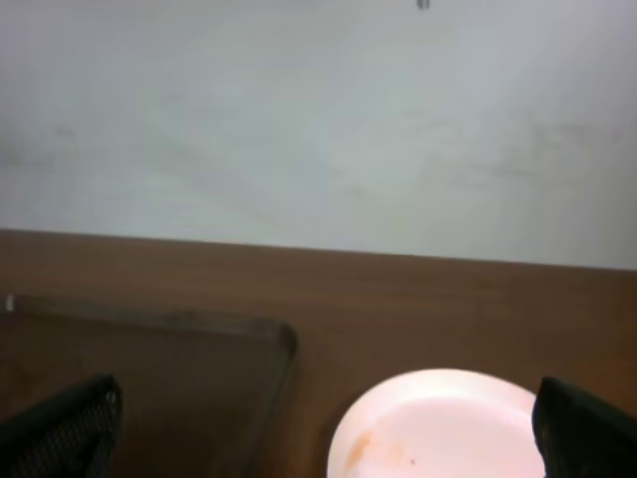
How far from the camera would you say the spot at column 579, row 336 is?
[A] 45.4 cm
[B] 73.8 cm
A
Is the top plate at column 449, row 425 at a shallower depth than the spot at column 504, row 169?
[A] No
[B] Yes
B
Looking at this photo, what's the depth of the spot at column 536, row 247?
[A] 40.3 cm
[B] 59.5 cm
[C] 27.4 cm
B
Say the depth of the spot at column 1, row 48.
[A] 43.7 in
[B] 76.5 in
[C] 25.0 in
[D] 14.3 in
C
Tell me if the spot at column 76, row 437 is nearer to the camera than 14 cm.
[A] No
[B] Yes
B
